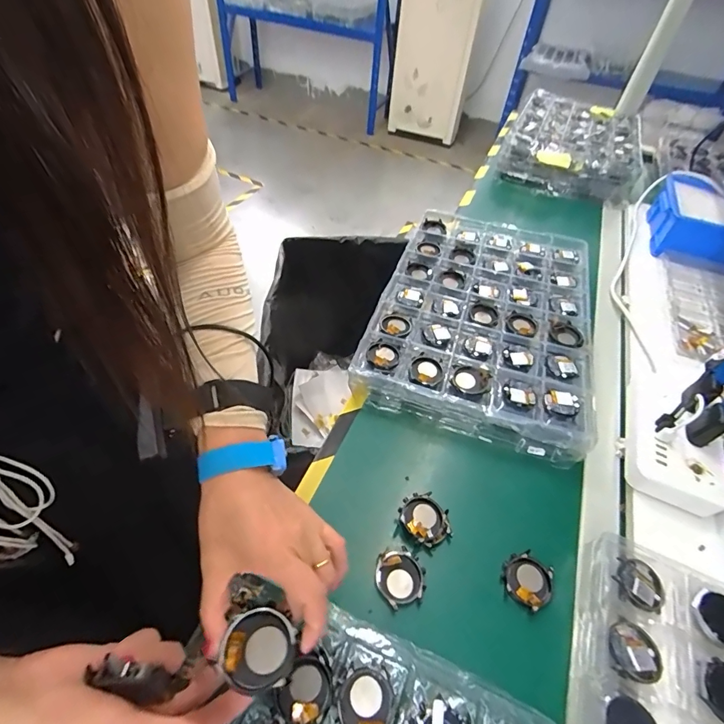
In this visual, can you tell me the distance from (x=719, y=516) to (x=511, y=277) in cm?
40.8

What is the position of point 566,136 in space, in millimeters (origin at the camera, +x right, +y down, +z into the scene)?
(524, -579, 1062)

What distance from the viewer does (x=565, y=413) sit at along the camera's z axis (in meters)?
0.503

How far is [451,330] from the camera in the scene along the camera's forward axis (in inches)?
23.66

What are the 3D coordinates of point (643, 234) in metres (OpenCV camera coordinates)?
(0.582, -0.263, 0.857)

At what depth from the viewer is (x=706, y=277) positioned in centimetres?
76.3

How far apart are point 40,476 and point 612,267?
0.934 metres

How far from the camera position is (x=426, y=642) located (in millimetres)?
378

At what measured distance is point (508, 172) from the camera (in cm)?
100.4

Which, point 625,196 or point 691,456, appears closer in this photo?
point 691,456

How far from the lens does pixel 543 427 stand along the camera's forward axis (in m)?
0.485

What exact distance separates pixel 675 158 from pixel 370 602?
1295mm

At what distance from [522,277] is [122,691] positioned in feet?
2.302

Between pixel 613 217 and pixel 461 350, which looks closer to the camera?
pixel 461 350

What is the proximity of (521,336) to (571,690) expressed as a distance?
1.313 ft

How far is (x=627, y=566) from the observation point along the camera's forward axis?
0.408 m

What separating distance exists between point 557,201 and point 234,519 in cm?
104.2

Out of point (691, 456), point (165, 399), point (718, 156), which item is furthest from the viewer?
point (718, 156)

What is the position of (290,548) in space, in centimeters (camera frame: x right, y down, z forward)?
(-4.7, 12.1, 26.9)

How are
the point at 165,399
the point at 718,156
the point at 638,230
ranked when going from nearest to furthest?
the point at 165,399 < the point at 638,230 < the point at 718,156

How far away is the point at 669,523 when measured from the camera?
462 mm

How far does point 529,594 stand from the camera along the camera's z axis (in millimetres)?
395

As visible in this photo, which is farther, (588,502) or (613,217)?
(613,217)
